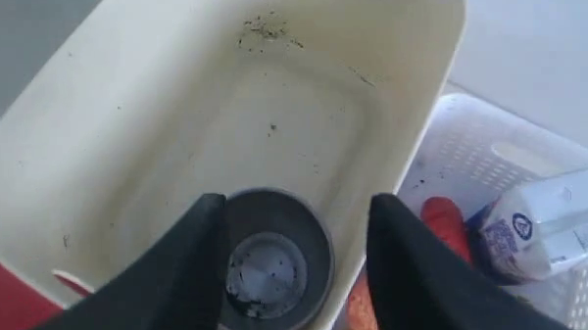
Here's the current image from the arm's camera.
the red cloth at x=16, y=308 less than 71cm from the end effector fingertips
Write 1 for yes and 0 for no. 1
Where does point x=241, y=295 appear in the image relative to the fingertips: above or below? below
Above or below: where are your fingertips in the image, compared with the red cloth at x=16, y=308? above
